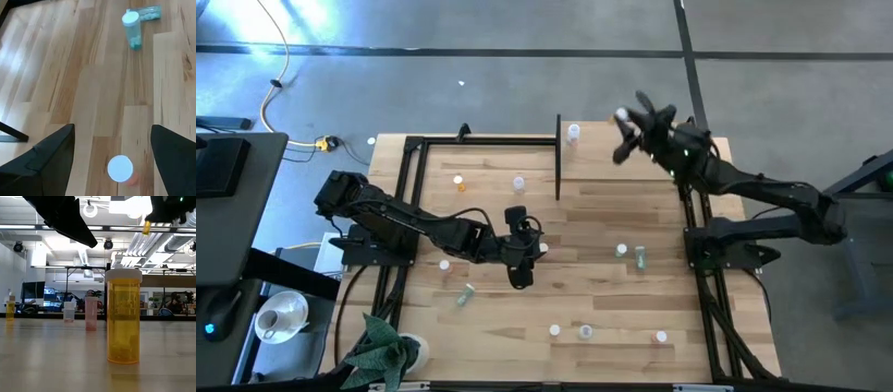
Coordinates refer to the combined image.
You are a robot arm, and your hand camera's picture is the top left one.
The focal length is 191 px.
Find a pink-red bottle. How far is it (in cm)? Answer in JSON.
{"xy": [119, 170], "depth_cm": 19.1}
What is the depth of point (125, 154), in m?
0.26
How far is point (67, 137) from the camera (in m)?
0.09
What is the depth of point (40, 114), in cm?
33.7
